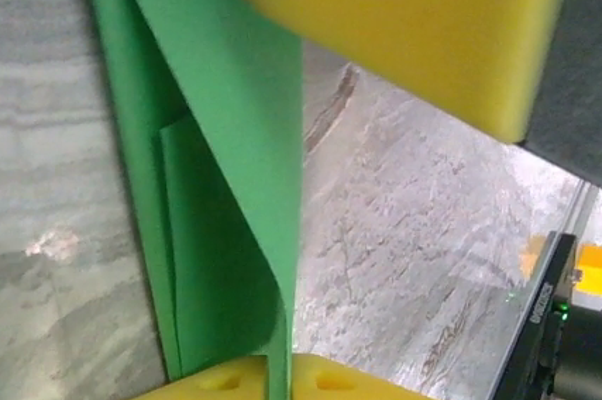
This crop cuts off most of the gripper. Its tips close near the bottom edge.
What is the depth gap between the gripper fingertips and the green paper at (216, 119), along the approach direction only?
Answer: 0.006 m
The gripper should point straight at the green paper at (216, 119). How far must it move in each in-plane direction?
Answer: left by 0.008 m, up by 0.045 m
